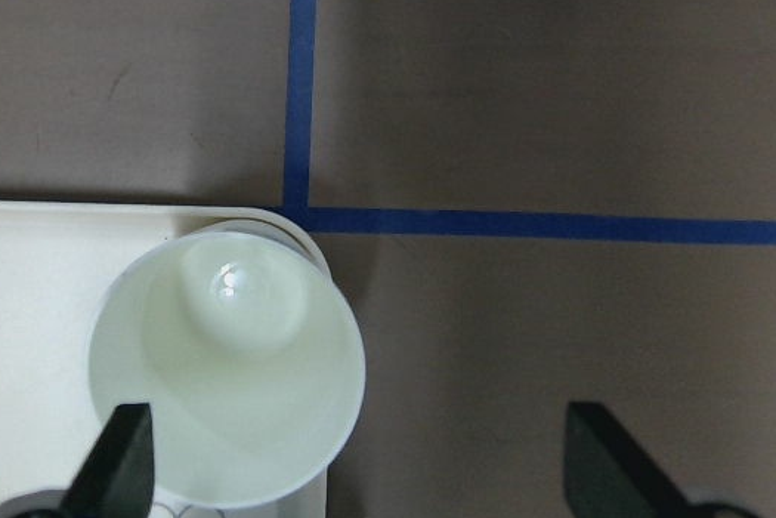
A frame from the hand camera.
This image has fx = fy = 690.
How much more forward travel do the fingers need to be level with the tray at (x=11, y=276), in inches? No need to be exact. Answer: Around 4 inches.
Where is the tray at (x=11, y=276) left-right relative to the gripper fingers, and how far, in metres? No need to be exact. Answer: Left: 0.13 metres.
